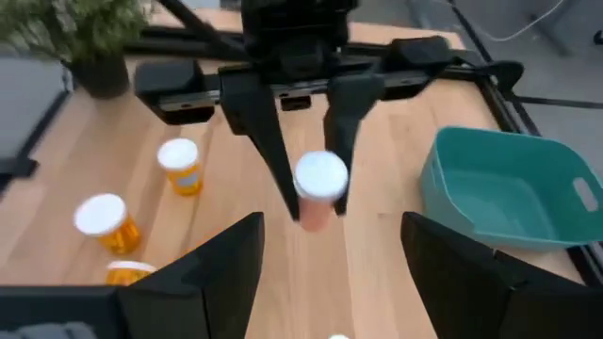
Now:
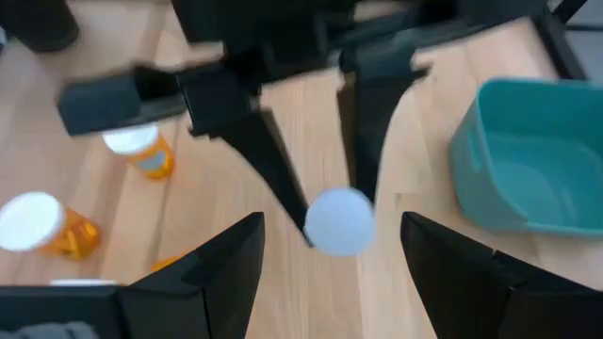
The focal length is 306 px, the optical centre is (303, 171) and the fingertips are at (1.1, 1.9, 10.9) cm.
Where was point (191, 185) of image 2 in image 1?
[214, 202]
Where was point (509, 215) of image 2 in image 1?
[463, 222]
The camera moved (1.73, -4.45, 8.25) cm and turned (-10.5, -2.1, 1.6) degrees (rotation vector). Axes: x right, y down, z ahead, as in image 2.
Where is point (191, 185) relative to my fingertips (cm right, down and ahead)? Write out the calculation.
Same point in image 1: (214, 202)
Lens distortion: small
Corrected for the turn = (214, 202) rotated by (10.5, 2.1, -1.6) degrees = (226, 148)
Disparity in y = 148 − 185 = -37 px
Pixels from centre = 148 − 171 = -23 px
Depth = (focal length × move down − pixels from centre × move ahead) / disparity = (306 × (-4.45) − (-23) × 8.25) / (-37) = (-1361.7 − (-189.75)) / (-37) = -1171.95 / (-37) = 31.7 cm
Right of the camera = (x − centre x) × depth / focal length = (191 − 303) × 31.7 / 306 = -11.6 cm
Down from the camera = (y − centre y) × depth / focal length = (185 − 171) × 31.7 / 306 = 1.5 cm
From the fingertips = (right, down, depth) − fingertips = (-11.6, 1.5, 31.7) − (1.1, 1.9, 10.9) = (-12.7, -0.4, 20.8) cm
Between the fingers? no
